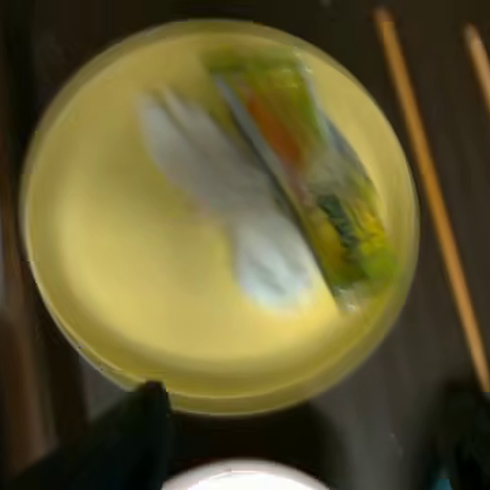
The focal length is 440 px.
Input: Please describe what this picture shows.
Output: The picture is a blurry overhead view of a large round dish holding a colourful packet and a white object, with thin wooden sticks to its right on a dark surface and part of a white round object below.
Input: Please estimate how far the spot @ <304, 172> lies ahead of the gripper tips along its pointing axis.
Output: 142 mm
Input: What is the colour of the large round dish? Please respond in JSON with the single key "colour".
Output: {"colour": "yellow"}
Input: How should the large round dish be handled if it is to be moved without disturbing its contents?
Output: Grip it firmly by the rim and keep it level while moving it.
